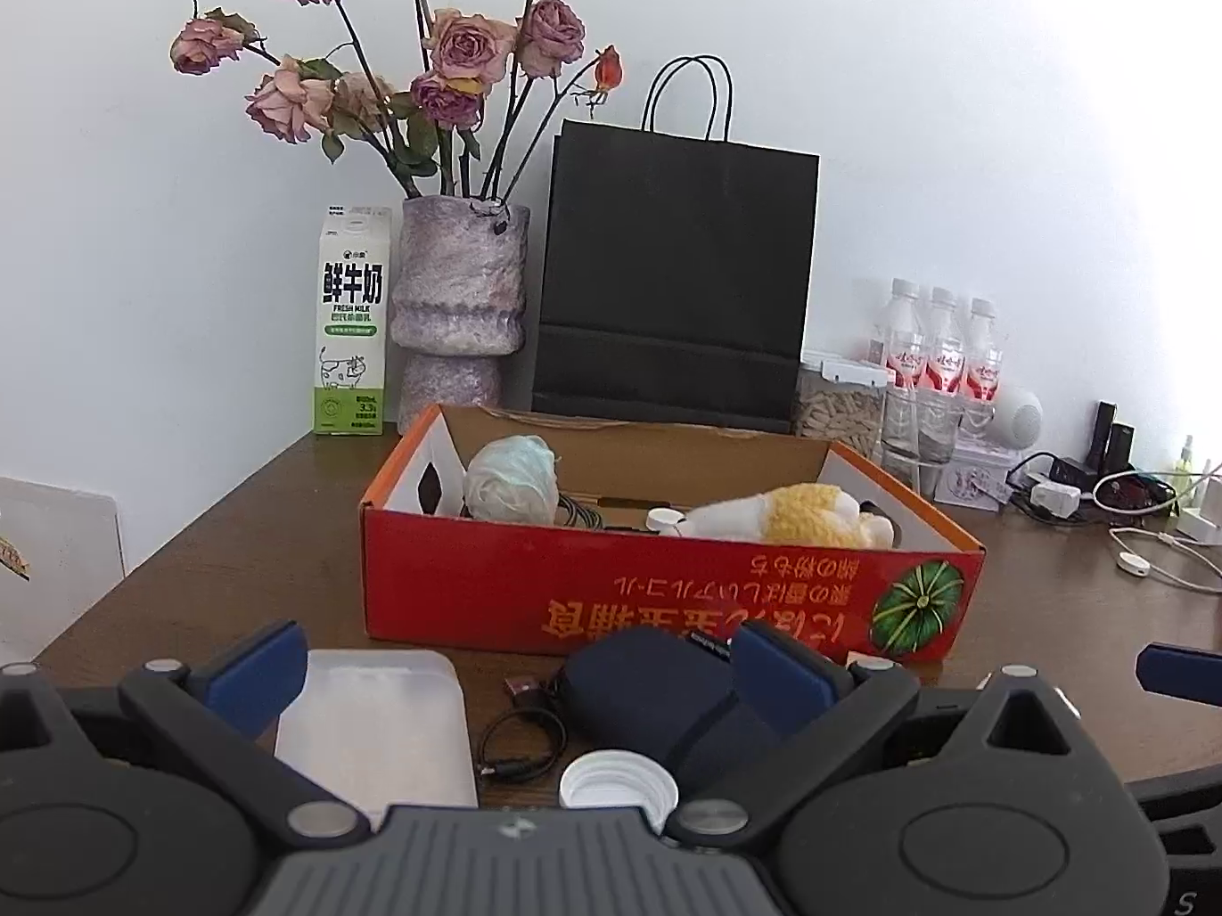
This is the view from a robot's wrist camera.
the milk carton at (348, 364) est. width: 6.6 cm
less depth (the milk carton at (348, 364) vs the red cardboard box at (443, 578)): the red cardboard box
